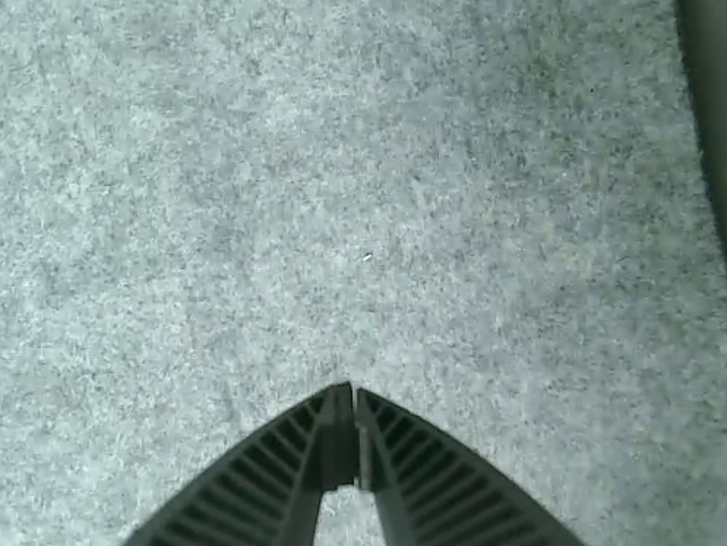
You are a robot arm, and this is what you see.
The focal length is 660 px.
**Question:** I need the actual distance from the spot at pixel [457, 59] to the spot at pixel [506, 234], not the on-screen one.
**Answer:** Approximately 6.6 cm

**Question:** depth of the spot at pixel [457, 59]
**Answer:** Approximately 24.0 cm

**Question:** The spot at pixel [506, 234] is less than 20 cm from camera, true? Answer yes or no.
**Answer:** No

**Question:** Find the distance between the spot at pixel [606, 537] and the camera.
**Answer:** Approximately 25.0 cm

**Question:** i need the depth for the spot at pixel [471, 5]
**Answer:** Approximately 23.7 cm

**Question:** Find the real distance, not the image one, between the spot at pixel [471, 5] and the spot at pixel [506, 398].
**Answer:** Approximately 14.5 cm

**Question:** So how far is the spot at pixel [606, 537] from the spot at pixel [264, 76]?
**Answer:** Approximately 21.8 cm

**Question:** Tell me the distance from the camera to the spot at pixel [354, 240].
**Answer:** Approximately 25.0 cm

